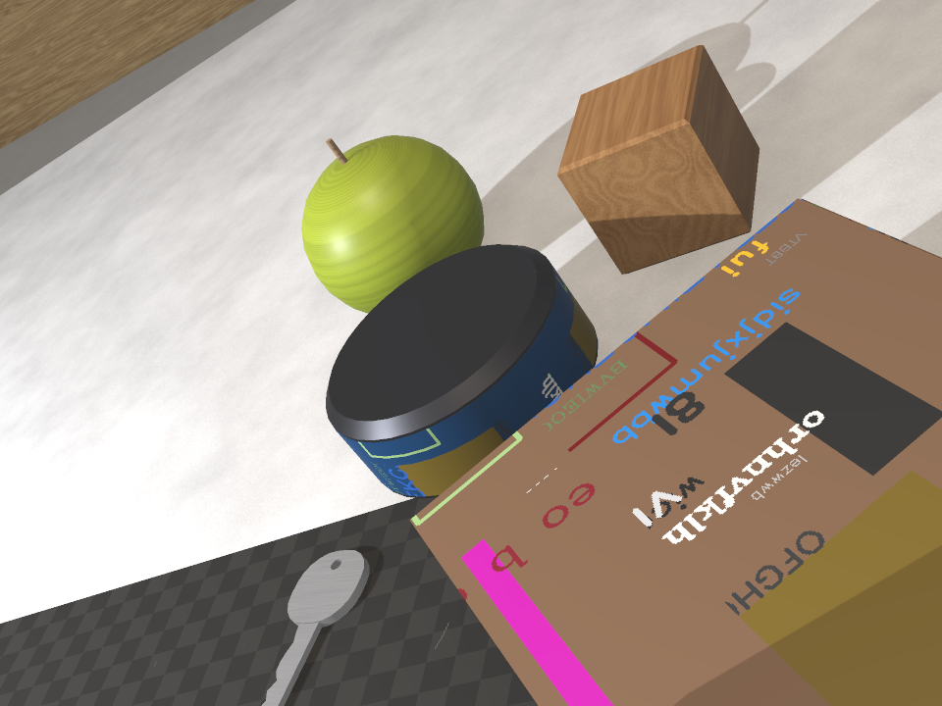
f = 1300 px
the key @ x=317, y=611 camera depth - 38.8 cm.
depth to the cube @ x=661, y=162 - 40.2 cm.
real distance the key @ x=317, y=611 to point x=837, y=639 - 18.5 cm.
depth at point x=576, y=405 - 34.3 cm.
